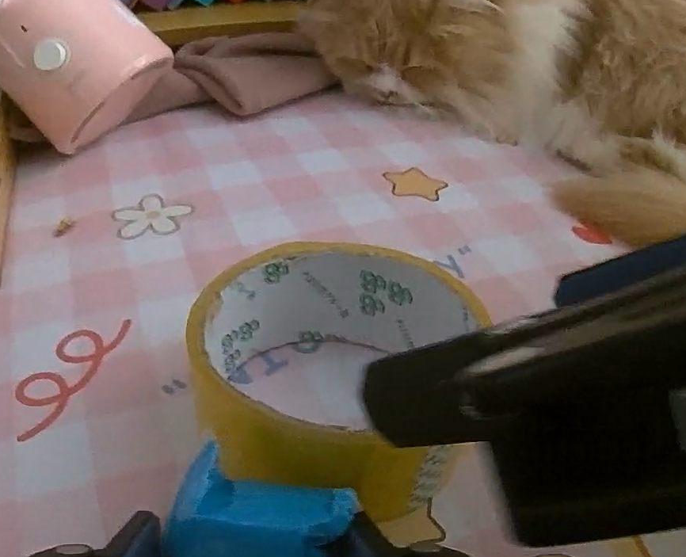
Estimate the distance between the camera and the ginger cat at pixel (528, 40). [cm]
About 35.7 cm.
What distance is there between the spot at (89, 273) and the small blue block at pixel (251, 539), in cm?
About 16.3 cm.
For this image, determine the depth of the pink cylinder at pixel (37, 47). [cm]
About 25.8 cm.
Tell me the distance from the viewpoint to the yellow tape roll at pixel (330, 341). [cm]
About 21.8 cm.
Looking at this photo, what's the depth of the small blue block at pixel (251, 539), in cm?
About 11.6 cm.
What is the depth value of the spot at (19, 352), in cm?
About 20.0 cm.
